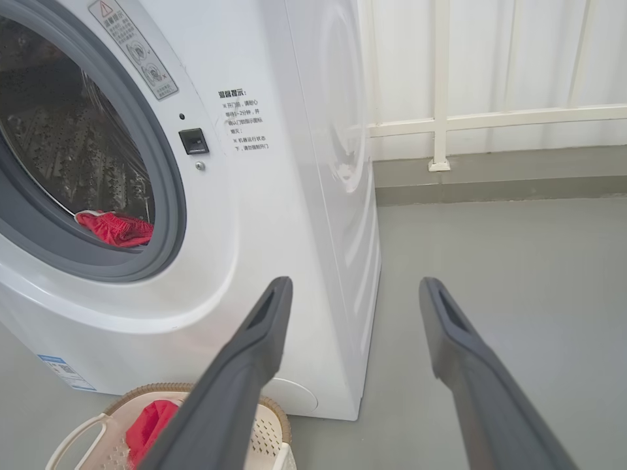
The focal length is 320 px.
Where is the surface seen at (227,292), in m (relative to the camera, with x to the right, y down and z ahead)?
(-0.091, 0.061, 0.353)

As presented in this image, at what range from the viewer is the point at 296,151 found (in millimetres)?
250

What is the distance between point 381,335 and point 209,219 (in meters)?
0.41

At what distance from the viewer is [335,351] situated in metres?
0.37

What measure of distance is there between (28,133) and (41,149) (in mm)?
29

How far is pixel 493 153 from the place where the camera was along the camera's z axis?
98.3 cm

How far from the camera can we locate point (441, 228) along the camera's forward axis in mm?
820

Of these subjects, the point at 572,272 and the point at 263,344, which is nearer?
the point at 263,344

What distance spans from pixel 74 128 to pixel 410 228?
72.7cm

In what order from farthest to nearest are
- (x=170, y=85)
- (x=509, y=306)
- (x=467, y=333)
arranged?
(x=509, y=306) → (x=170, y=85) → (x=467, y=333)

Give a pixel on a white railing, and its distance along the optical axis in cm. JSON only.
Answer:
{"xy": [548, 113], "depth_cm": 82.2}

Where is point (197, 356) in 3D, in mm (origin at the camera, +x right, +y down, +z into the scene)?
(-154, 163, 444)

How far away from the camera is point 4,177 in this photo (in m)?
0.42

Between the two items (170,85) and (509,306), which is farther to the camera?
(509,306)

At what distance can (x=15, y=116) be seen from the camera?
0.45 meters

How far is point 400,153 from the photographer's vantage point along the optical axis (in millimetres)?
1009

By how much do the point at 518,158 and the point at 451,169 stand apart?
8.32 inches

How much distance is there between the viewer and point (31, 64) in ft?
1.54
